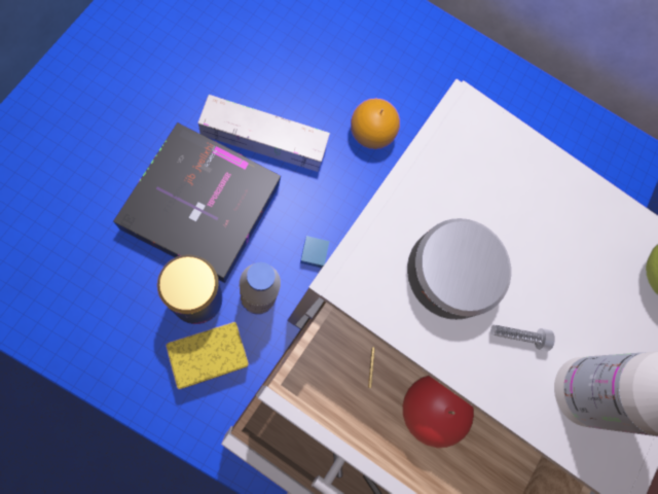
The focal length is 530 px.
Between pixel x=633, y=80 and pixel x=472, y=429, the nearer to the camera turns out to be pixel x=472, y=429.
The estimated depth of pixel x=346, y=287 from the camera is 46 cm.
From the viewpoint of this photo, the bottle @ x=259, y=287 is 57 cm away.
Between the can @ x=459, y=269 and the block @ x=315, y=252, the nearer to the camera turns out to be the can.
